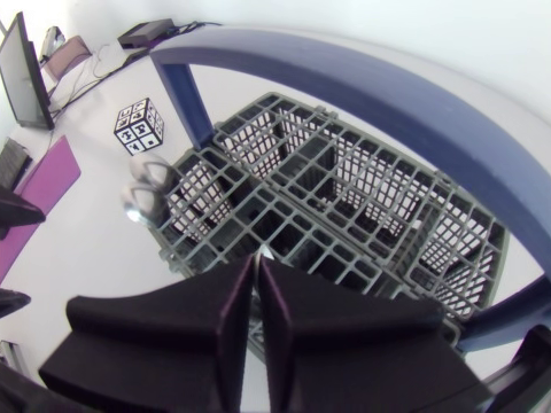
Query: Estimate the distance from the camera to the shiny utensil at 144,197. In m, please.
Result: That's 0.151 m.
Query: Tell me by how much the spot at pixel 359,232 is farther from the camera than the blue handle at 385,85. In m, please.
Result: I'd say 0.085 m.
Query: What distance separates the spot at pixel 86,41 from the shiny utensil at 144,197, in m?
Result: Roughly 2.113 m.
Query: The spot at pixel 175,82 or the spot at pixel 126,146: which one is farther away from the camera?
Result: I think the spot at pixel 126,146.
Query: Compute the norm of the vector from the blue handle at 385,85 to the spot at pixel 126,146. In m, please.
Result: It comes to 0.413 m.
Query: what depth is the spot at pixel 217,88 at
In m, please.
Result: I'd estimate 0.434 m.
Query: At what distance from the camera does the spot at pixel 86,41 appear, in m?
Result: I'd estimate 1.271 m.
